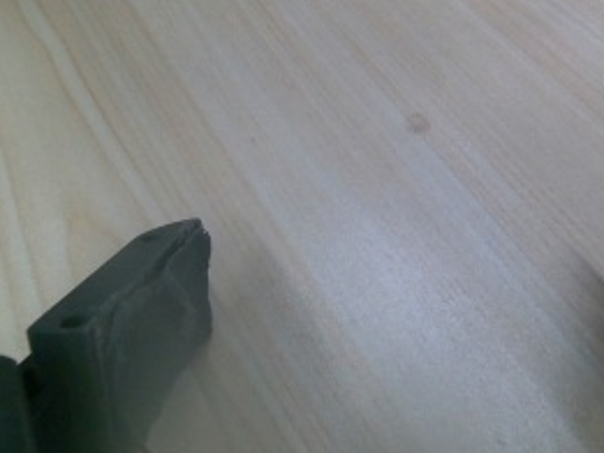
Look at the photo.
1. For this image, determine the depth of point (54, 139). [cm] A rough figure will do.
13 cm
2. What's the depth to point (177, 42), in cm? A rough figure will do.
15 cm
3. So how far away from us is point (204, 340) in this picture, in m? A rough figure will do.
0.10 m
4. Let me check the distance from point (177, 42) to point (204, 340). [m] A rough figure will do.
0.09 m
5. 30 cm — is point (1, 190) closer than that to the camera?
Yes
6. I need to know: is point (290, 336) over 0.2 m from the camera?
No
